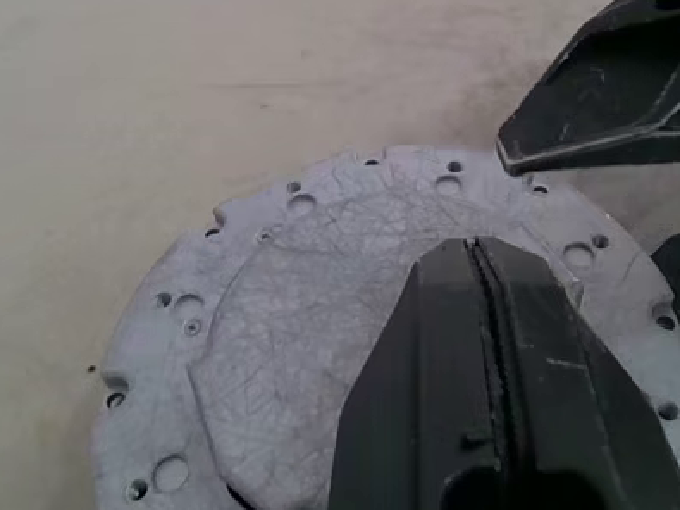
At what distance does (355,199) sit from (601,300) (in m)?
0.045

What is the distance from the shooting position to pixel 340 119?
0.576 ft

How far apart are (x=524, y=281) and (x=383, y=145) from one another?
9.9 cm

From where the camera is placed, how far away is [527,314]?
0.070m

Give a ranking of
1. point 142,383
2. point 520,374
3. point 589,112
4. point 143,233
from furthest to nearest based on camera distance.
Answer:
point 143,233, point 142,383, point 589,112, point 520,374

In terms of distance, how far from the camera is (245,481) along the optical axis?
0.092 metres

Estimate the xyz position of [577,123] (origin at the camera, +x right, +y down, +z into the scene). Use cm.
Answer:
(3.1, -1.7, 8.6)

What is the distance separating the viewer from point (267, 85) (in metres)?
0.185

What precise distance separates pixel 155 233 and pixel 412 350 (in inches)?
4.04

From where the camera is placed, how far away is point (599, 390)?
64 millimetres

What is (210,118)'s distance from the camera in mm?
180

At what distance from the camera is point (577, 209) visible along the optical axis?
11.5cm

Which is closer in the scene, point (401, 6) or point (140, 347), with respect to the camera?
point (140, 347)

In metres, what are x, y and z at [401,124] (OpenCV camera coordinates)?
(0.016, -0.033, 0.172)

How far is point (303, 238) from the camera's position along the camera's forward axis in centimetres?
11.7

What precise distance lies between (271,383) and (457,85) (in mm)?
107

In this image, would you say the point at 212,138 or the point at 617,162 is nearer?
the point at 617,162

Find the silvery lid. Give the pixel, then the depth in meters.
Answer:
[291, 338], 0.106 meters
